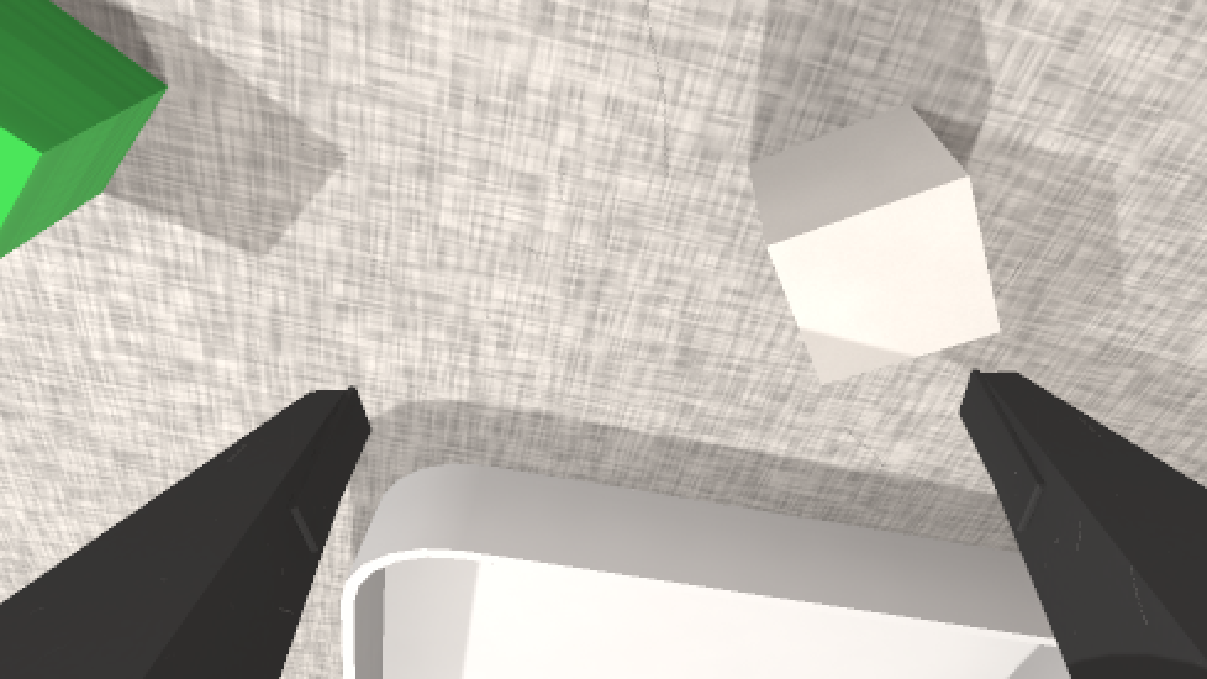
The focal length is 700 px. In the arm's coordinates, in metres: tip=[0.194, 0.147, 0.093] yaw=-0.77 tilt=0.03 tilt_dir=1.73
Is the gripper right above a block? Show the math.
Block: at (875, 245)
Spot straight below the gripper: (668, 145)
Offset right in the picture ≈ 0.044 m
Offset up in the picture ≈ -0.006 m
Picture right, in the arm's axes = (cos(yaw), sin(yaw)) = (cos(-0.77), sin(-0.77)) = (0.718, -0.696)
Picture up, in the arm's axes = (-sin(yaw), cos(yaw)) = (0.696, 0.718)
Move = offset right × picture right + offset up × picture up = 0.044 × (0.718, -0.696) + (-0.006) × (0.696, 0.718) = (0.027, -0.035) m
Target = tip + move = (0.194, 0.147) + (0.027, -0.035) = (0.221, 0.112) m
Length of the move = √(0.027² + (-0.035)²) = 0.044 m
Lined up (within 0.02 m)? 0.044 ≥ 0.02, so no
